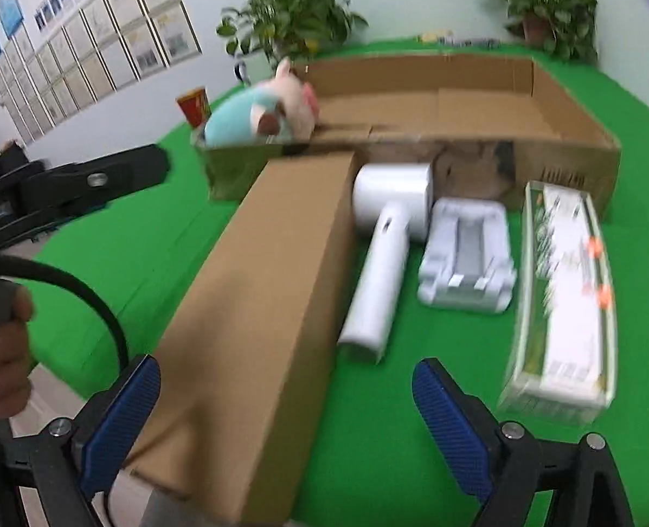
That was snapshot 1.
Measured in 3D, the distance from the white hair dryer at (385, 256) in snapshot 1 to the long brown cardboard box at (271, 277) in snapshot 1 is 76 millimeters.
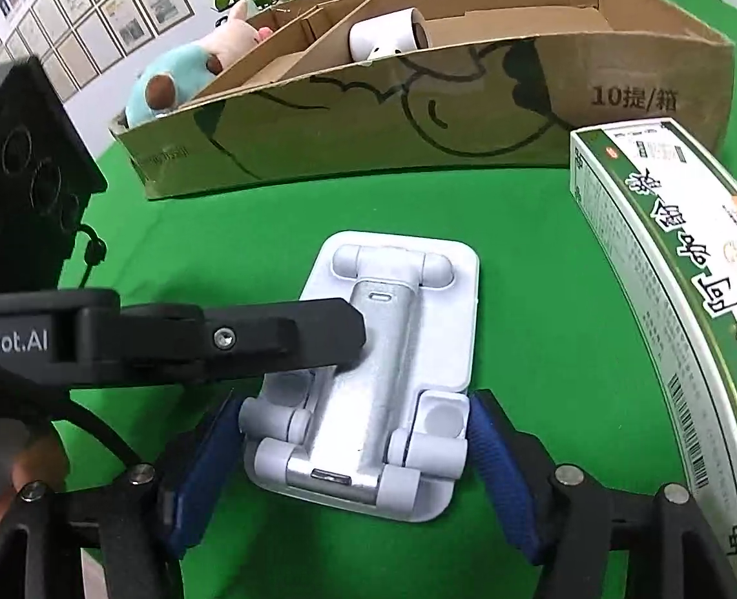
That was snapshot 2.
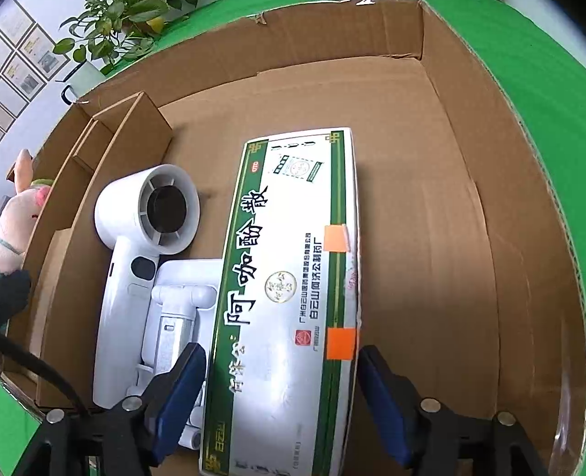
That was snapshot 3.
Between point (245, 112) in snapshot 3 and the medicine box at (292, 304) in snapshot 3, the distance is 199 millimeters.
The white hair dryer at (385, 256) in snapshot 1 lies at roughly 211 millimeters from the camera.
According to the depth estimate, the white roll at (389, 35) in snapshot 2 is 258 millimeters from the camera.
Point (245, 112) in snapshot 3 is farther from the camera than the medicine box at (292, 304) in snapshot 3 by 130 millimeters.
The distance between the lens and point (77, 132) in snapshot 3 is 293 millimeters.
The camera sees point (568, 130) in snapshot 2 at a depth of 167 millimeters.
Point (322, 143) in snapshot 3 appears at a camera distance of 142 millimeters.
